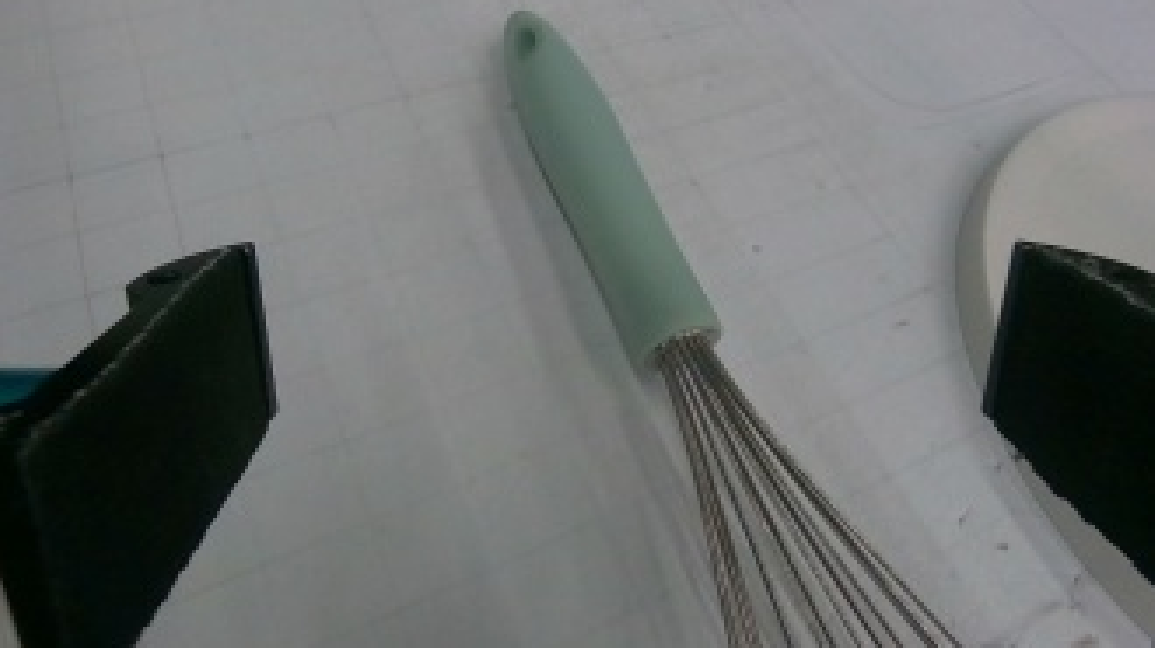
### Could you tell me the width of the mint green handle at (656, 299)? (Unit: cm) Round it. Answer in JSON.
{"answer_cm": 2}

